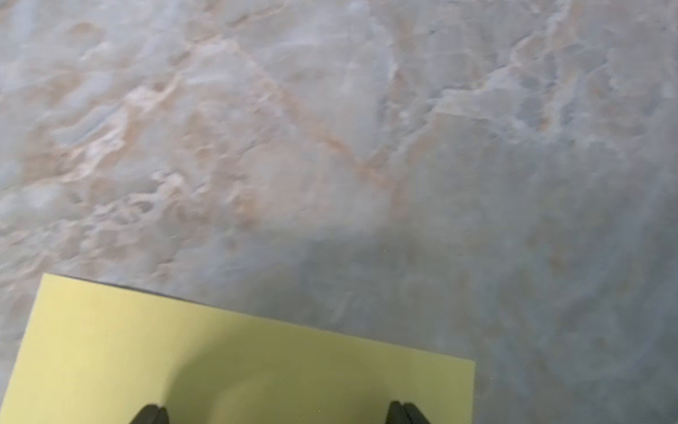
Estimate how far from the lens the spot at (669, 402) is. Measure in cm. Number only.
11.5
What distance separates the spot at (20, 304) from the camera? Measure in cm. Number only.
8.9
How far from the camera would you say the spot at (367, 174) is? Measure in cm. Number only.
11.5
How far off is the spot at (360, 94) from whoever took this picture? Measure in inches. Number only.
4.7
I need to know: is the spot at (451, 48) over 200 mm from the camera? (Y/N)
N
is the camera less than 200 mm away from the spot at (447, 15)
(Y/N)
Y
